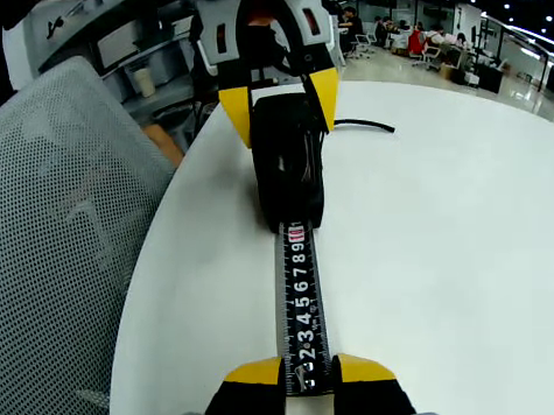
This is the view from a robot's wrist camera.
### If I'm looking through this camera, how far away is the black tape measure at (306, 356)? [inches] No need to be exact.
It's about 4 inches away.

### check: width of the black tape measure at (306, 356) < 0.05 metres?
Yes

